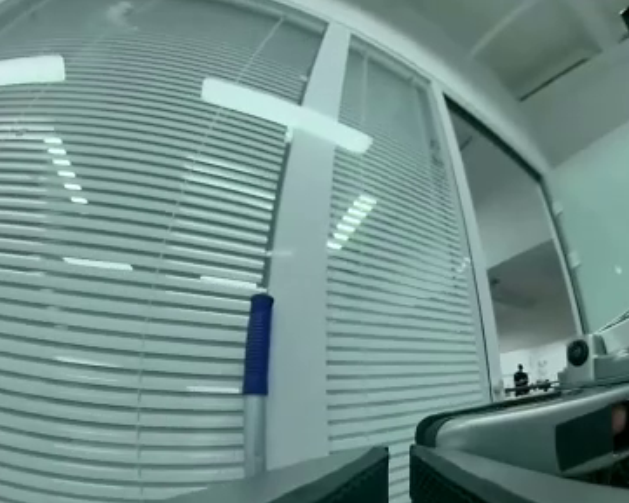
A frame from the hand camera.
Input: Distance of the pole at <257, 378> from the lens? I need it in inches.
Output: 12.4
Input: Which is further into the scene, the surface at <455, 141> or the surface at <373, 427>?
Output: surface at <455, 141>
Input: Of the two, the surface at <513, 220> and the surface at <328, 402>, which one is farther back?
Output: surface at <513, 220>
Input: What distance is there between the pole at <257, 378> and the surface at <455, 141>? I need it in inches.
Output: 38.8
